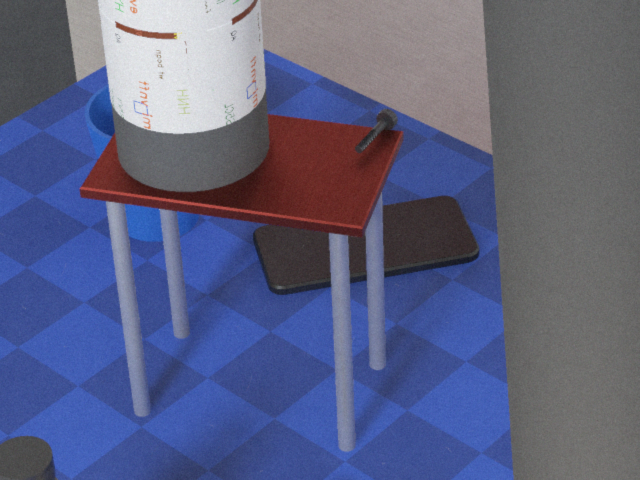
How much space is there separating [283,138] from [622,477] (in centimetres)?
51.8

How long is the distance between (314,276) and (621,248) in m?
0.72

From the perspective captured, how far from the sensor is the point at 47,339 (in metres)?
1.24

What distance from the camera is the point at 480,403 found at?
46.26 inches

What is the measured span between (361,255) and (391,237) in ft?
0.09

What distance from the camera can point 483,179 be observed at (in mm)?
1358

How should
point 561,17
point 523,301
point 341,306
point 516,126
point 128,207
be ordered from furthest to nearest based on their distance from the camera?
point 128,207 → point 341,306 → point 523,301 → point 516,126 → point 561,17

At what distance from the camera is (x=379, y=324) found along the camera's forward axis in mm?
1180

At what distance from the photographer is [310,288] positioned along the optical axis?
1264 millimetres

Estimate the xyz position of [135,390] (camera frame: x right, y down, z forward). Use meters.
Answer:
(-0.114, 0.093, 1.164)

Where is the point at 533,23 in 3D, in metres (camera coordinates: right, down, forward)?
(0.058, -0.059, 0.516)

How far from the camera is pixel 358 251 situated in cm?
128.5

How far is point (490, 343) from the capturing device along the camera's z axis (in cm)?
121.9

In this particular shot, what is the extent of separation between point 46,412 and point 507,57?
0.71 metres

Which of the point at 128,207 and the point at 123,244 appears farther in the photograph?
the point at 128,207

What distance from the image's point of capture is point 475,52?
314.0 centimetres

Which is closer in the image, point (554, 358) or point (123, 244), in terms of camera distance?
point (554, 358)

